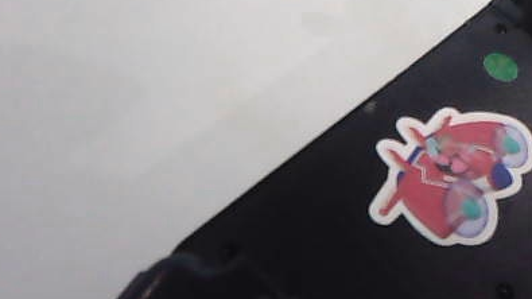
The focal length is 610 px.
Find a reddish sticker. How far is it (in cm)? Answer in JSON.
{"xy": [455, 163], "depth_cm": 15.4}
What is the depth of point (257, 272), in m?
0.127
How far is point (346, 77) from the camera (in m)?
0.192
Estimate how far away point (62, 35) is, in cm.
16.8
